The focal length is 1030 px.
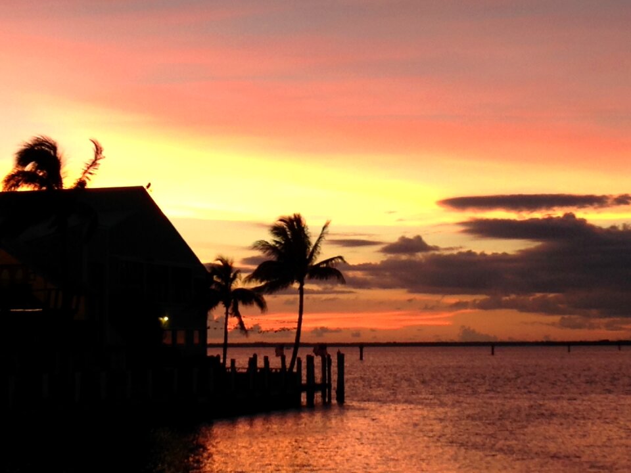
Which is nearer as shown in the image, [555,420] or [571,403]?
[555,420]

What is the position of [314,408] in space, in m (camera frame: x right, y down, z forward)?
(-0.06, 10.80, 64.38)

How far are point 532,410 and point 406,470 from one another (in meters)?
34.2

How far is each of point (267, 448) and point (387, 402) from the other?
3413 centimetres

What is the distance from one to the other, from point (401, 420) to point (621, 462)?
64.5ft

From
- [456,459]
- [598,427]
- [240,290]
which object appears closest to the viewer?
[456,459]

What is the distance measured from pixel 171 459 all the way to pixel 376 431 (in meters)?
16.6

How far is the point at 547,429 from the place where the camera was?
57594 millimetres

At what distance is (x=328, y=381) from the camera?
72438 millimetres

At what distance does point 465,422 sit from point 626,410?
55.0ft

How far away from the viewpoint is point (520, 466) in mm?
42062

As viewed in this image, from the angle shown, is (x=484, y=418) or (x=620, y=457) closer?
(x=620, y=457)

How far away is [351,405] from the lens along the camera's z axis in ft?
235

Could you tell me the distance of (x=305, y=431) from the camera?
51.7 metres

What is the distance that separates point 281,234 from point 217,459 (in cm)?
3095

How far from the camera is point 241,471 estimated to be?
38.7 m

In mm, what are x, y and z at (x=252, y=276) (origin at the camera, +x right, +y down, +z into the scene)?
(-4362, 2809, 71438)

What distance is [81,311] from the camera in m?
50.9

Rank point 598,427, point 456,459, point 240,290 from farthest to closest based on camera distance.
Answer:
point 240,290, point 598,427, point 456,459

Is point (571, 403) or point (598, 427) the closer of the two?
point (598, 427)

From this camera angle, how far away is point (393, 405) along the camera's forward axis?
7519 centimetres

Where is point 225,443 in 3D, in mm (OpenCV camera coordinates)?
(-3998, 9212, 45812)

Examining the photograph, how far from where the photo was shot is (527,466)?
42094mm
